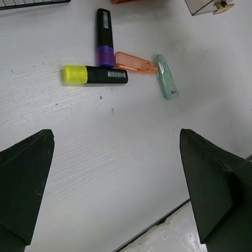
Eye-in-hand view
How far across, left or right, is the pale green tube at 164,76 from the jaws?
About 78 mm right, I think.

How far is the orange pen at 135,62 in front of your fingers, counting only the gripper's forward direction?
Close to 248 mm.

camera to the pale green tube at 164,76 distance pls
About 457 mm.

